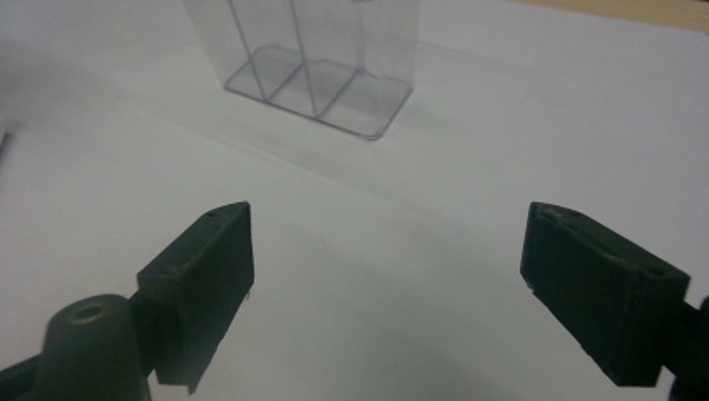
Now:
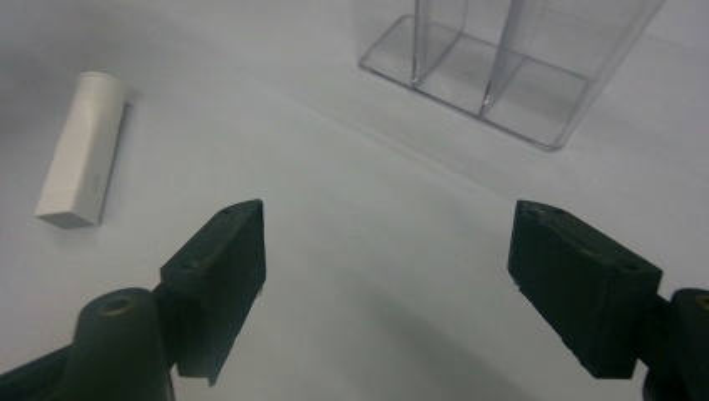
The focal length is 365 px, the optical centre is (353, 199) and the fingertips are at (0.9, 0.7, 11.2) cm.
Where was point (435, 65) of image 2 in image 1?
[286, 83]
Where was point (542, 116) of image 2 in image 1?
[365, 114]
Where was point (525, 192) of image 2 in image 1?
[355, 177]
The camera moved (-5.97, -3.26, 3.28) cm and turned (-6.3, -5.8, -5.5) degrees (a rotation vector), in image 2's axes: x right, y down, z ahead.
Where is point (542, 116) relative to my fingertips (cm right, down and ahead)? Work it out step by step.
Same point in image 1: (365, 114)
Lens distortion: small
Without the rotation = (365, 114) rotated by (6.3, 5.8, 5.5) degrees = (414, 73)
Parallax in x = 414 − 542 = -128 px
Pixels from centre = 414 − 353 = 61 px
Depth = (focal length × move right − pixels from centre × move ahead) ÷ parallax = (365 × (-5.97) − 61 × 3.28) ÷ (-128) = (-2179.05 − 200.08) ÷ (-128) = -2379.13 ÷ (-128) = 18.6 cm
Right of the camera = (x − centre x) × depth ÷ focal length = (542 − 353) × 18.6 ÷ 365 = 9.6 cm
Down from the camera = (y − centre y) × depth ÷ focal length = (116 − 199) × 18.6 ÷ 365 = -4.2 cm
Offset = (right, down, depth) − fingertips = (9.6, -4.2, 18.6) − (0.9, 0.7, 11.2) = (8.7, -4.9, 7.4) cm
Would closing now pinch that exact spot? no
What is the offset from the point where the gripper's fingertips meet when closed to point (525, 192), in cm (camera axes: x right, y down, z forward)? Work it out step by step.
Same point in image 1: (355, 177)
Lens distortion: small
Without the rotation = (355, 177) rotated by (6.3, 5.8, 5.5) degrees = (396, 138)
Parallax in x = 396 − 525 = -129 px
Pixels from centre = 396 − 353 = 43 px
Depth = (focal length × move right − pixels from centre × move ahead) ÷ parallax = (365 × (-5.97) − 43 × 3.28) ÷ (-129) = (-2179.05 − 141.04) ÷ (-129) = -2320.09 ÷ (-129) = 18.0 cm
Right of the camera = (x − centre x) × depth ÷ focal length = (525 − 353) × 18.0 ÷ 365 = 8.5 cm
Down from the camera = (y − centre y) × depth ÷ focal length = (192 − 199) × 18.0 ÷ 365 = -0.3 cm
Offset = (right, down, depth) − fingertips = (8.5, -0.3, 18.0) − (0.9, 0.7, 11.2) = (7.6, -1.0, 6.8) cm
Would closing now pinch that exact spot? no
